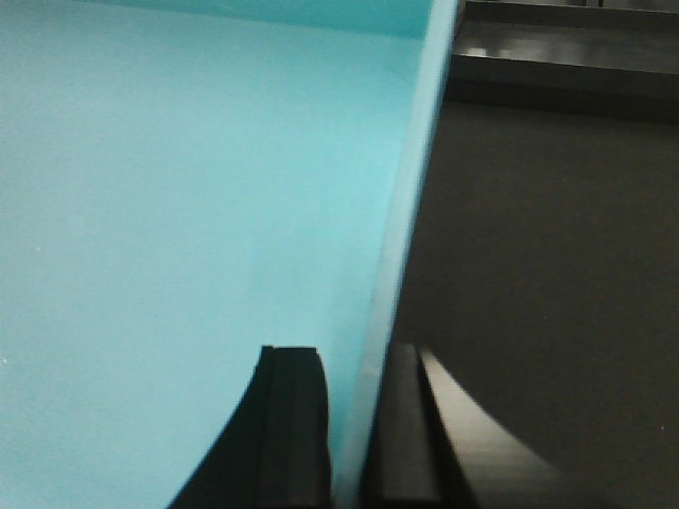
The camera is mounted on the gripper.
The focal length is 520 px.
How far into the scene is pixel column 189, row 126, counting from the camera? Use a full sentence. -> Pixel column 189, row 126 sits 8.2 in from the camera.
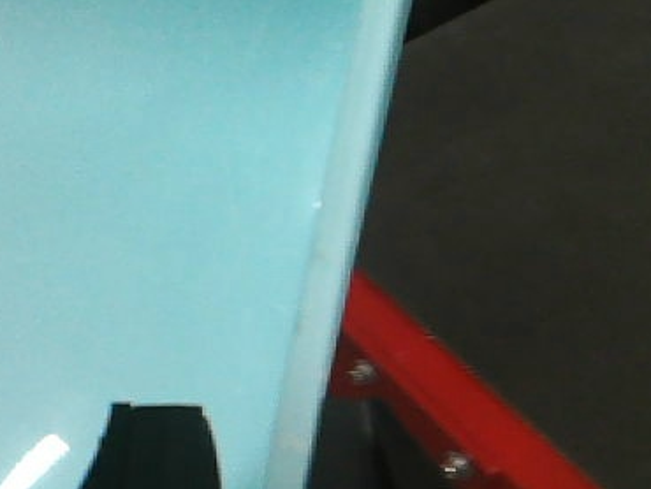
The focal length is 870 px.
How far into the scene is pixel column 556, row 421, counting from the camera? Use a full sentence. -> Pixel column 556, row 421 sits 18.5 in from the camera.
